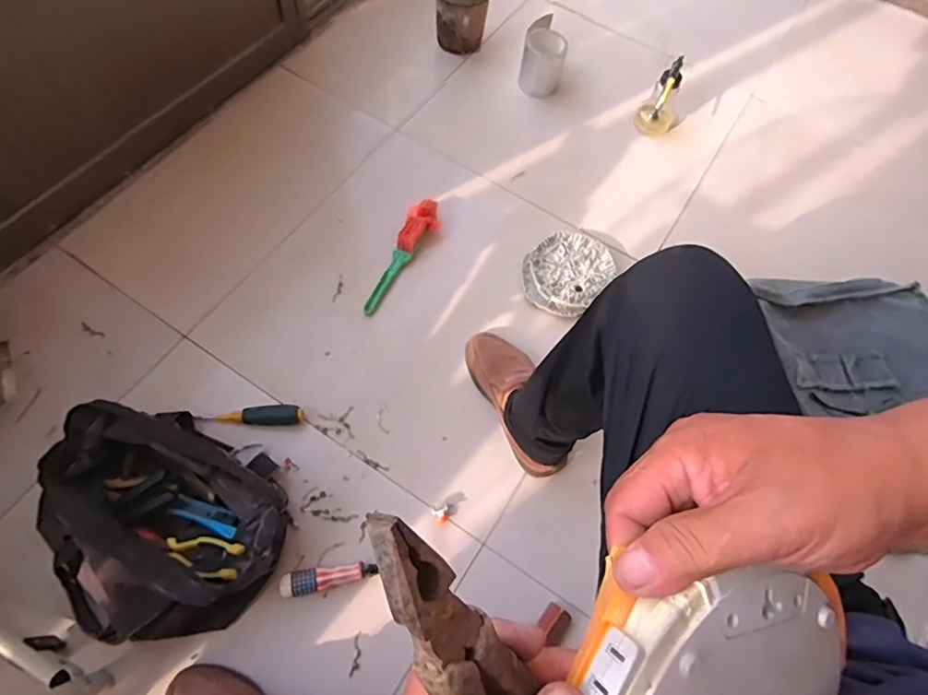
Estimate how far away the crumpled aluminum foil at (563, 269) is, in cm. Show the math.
Edges: (596, 238), (534, 306)
Physical size parallel to the image plane ≈ 16.7 cm
Size in pixels = √((596 - 534)² + (306 - 238)²) = 92 px
Focal length ≈ 530 px
Depth = focal length × physical size / size in pixels = 530 × 16.7 / 92 = 96.2 cm
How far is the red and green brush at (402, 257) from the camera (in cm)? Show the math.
Edges: (433, 200), (367, 316)
Physical size parallel to the image plane ≈ 24.0 cm
Size in pixels = √((433 - 367)² + (316 - 200)²) = 133 px
Depth = focal length × physical size / size in pixels = 530 × 24.0 / 133 = 95.6 cm
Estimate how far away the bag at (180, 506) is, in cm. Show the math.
Edges: (37, 518), (292, 519)
Physical size parallel to the image plane ≈ 34.3 cm
Size in pixels = √((292 - 37)² + (519 - 518)²) = 255 px
Depth = focal length × physical size / size in pixels = 530 × 34.3 / 255 = 71.3 cm
